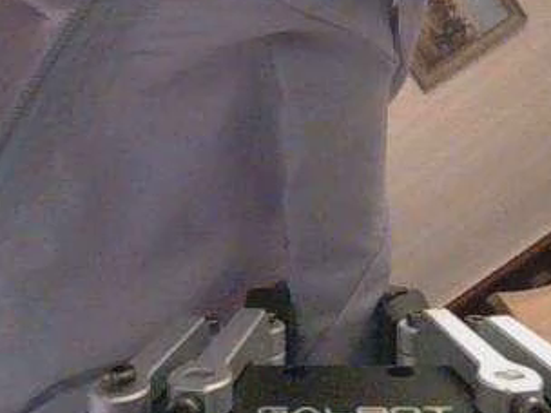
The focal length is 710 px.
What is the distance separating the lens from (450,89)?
349.8 centimetres

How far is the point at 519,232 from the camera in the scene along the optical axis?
3.643 metres

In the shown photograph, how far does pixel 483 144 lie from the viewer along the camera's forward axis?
3.552 metres

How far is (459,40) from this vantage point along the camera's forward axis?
3443 millimetres

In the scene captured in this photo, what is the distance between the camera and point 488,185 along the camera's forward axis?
3.595m

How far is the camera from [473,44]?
3445 millimetres

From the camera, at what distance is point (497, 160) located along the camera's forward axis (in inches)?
140.47

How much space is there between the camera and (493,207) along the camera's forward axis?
3.619 meters
